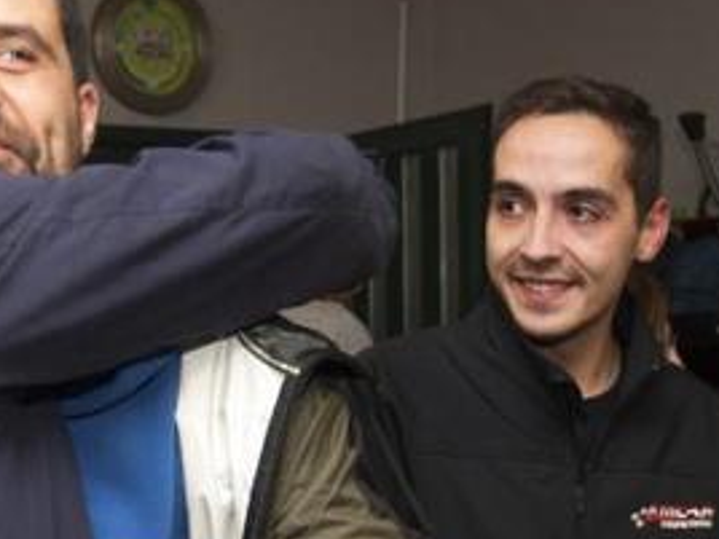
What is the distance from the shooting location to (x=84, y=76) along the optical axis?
5.36 feet

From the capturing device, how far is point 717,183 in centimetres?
496

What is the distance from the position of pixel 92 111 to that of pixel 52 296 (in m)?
0.86

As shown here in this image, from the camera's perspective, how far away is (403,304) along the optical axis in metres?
5.73

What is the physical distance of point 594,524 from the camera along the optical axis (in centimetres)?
168

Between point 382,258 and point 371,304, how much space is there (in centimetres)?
477

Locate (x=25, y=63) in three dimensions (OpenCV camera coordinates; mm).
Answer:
(-348, -217, 1477)

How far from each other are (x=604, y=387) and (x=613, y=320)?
0.30 ft

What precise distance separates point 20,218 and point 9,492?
174mm

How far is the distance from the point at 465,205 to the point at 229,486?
13.6 feet

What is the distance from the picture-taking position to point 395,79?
6.42 metres

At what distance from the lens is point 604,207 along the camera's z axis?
1833 millimetres

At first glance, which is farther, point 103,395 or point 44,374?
point 103,395

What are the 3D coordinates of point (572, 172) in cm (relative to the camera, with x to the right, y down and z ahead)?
(25, -12, 183)

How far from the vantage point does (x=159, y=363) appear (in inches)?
45.7

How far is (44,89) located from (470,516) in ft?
2.22

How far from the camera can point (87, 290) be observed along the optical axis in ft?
2.75

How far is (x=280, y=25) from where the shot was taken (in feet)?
19.9

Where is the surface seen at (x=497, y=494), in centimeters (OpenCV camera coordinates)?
(15, 26, 168)
